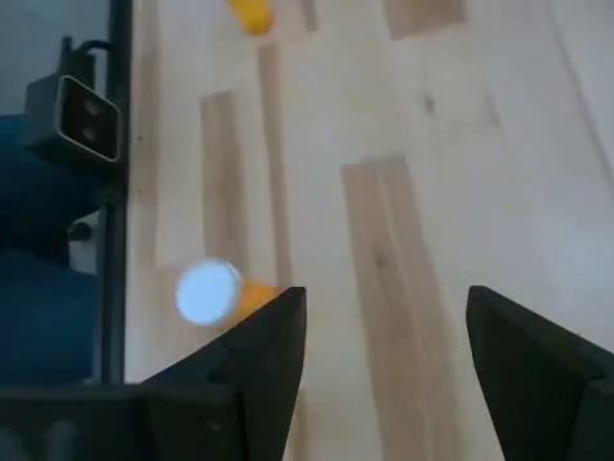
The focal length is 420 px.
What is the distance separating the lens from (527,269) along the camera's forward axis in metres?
0.193

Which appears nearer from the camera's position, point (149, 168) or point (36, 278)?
point (149, 168)

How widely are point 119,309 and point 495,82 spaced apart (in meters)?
0.256

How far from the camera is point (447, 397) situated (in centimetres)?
18.9

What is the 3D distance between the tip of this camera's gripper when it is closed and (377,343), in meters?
0.106

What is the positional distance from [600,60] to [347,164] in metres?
0.147

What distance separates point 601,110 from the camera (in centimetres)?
20.1

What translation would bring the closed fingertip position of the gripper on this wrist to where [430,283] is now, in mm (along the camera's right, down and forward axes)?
(43, 8, 98)

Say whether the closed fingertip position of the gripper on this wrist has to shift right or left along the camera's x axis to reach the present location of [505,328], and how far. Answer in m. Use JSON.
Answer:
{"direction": "right", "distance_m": 0.020}

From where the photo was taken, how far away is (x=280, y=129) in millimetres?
258

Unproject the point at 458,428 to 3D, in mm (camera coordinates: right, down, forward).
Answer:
(70, 91, 184)

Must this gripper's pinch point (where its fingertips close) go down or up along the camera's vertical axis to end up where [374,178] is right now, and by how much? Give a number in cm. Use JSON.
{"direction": "up", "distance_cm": 4.8}

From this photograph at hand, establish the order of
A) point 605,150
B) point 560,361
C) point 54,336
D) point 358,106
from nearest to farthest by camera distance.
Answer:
point 560,361 → point 605,150 → point 358,106 → point 54,336

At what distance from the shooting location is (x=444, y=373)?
7.58 inches

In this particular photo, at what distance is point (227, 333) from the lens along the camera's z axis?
82 millimetres

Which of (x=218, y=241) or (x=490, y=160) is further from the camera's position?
(x=218, y=241)

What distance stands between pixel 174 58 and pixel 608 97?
0.901ft

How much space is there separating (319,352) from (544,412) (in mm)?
154

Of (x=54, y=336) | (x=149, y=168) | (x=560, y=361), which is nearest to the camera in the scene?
(x=560, y=361)

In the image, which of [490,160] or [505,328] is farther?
[490,160]

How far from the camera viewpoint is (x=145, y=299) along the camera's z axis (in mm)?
256

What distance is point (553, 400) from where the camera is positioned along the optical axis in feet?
0.210

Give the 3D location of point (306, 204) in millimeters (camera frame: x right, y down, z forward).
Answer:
(0, -15, 239)

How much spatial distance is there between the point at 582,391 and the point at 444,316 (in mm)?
147

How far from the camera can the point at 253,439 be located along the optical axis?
2.77 inches

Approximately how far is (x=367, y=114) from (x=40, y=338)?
580 mm

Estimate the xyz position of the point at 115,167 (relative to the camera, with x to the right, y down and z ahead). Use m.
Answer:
(-0.122, -0.041, 0.276)
